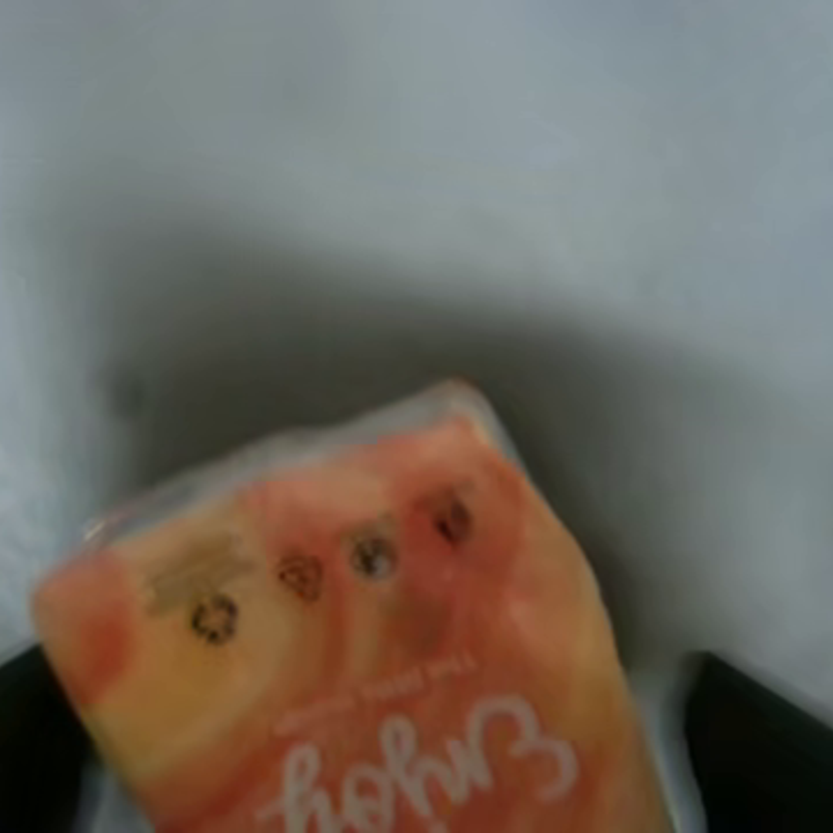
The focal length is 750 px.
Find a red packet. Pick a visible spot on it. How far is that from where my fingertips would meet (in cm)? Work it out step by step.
Where the fingertips would meet: pixel (372, 685), depth ≈ 9.5 cm
Red packet: pixel (327, 637), depth ≈ 7.2 cm
Ahead = object depth − fingertip depth = 7.2 − 9.5 = -2.3 cm
Right of the fingertips ≈ -0.4 cm
Down from the fingertips ≈ -1.3 cm
Straight-line distance = √(ahead² + right² + down²) = √((-2.3)² + (-0.4)² + (-1.3)²) = 2.7 cm
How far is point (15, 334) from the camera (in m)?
0.087
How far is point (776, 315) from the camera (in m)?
0.098
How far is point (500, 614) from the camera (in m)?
0.073
